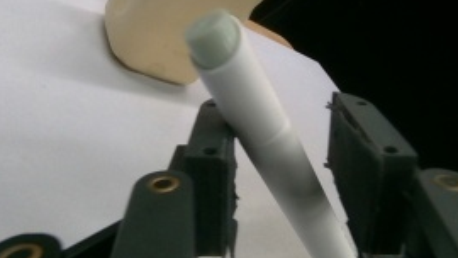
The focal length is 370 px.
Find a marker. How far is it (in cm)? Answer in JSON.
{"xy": [234, 80], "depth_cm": 8.1}
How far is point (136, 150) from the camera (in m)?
0.234
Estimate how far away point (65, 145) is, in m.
0.200
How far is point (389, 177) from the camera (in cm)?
7.5
